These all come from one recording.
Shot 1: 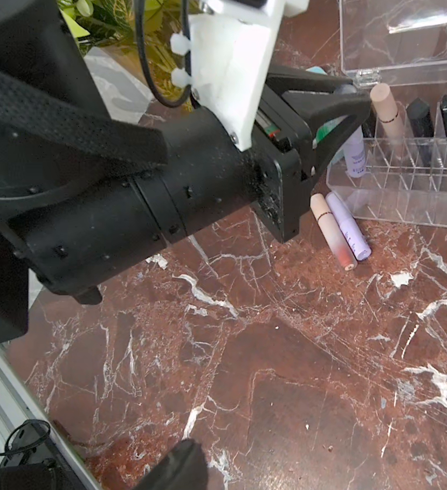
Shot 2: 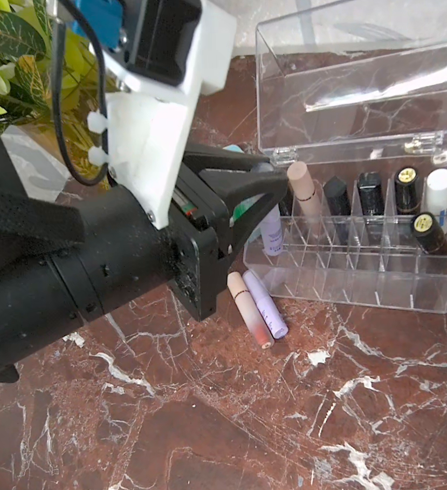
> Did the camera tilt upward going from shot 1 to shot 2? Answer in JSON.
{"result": "yes"}
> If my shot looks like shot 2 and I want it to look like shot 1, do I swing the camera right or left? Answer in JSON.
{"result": "left"}
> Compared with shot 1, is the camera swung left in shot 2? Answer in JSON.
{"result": "no"}
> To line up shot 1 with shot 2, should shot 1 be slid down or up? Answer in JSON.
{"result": "down"}
